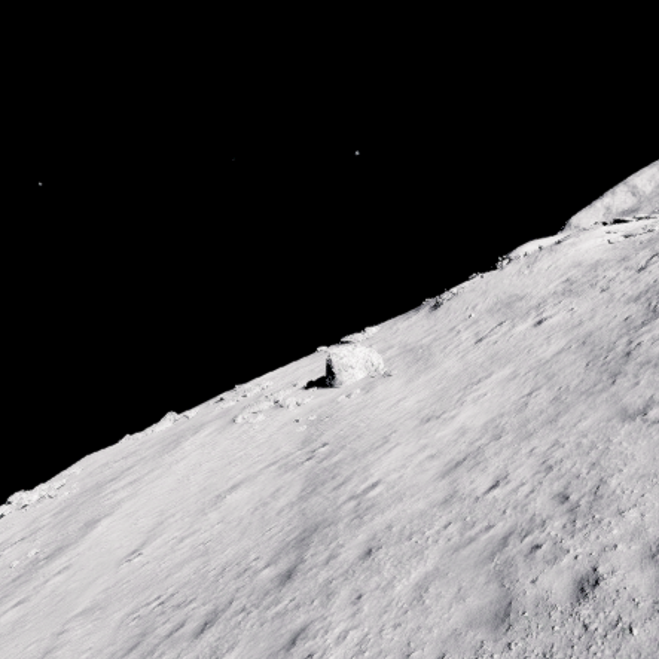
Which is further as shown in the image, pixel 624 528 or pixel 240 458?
pixel 240 458

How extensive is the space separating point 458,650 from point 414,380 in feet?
54.5

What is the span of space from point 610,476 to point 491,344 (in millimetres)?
14597

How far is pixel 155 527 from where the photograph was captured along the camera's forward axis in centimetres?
1903

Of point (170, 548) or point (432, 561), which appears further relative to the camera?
point (170, 548)

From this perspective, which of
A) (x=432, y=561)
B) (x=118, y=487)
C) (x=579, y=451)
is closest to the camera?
(x=432, y=561)

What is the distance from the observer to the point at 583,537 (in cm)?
769

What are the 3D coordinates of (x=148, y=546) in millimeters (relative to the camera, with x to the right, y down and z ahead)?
(-6615, 7801, 17532)

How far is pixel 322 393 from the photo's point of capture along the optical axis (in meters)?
28.0

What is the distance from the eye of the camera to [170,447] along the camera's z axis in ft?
98.9

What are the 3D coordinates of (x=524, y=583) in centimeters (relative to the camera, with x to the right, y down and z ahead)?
(277, 364, 741)

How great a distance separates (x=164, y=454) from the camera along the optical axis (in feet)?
94.9

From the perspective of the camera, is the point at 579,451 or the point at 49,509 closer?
the point at 579,451

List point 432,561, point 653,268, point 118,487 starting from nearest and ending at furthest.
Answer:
point 432,561
point 653,268
point 118,487

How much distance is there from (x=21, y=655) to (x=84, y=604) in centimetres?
189

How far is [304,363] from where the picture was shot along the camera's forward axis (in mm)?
40558

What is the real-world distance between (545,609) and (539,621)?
0.68 ft

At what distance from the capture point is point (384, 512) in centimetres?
1218

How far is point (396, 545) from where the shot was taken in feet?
34.1

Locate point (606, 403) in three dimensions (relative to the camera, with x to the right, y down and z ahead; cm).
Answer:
(636, 168, 1168)

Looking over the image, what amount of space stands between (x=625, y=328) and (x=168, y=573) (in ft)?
53.8

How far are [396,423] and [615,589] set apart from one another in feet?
39.8

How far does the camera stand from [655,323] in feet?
49.9
